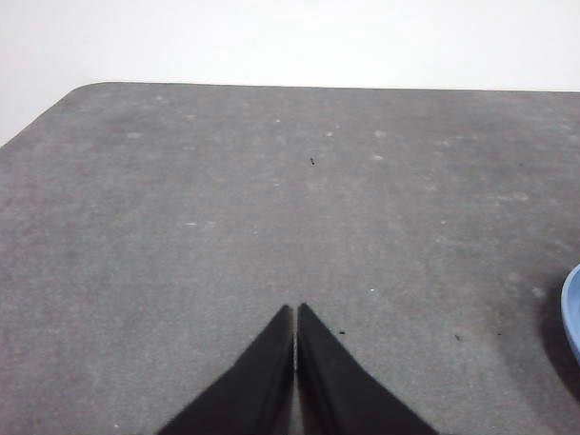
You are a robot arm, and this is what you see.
Query: Next: the spot at (299, 179) or the spot at (486, 291), which is closer to the camera?
Result: spot at (486, 291)
Query: What is the true 3D distance from the spot at (182, 3) to the spot at (299, 179) (centimetres)? A rough figure will do.
Result: 36
Query: Measure how far the spot at (173, 157) and the spot at (508, 189) are from each other. (Unit: centimetres) A rough figure will do.
Result: 35
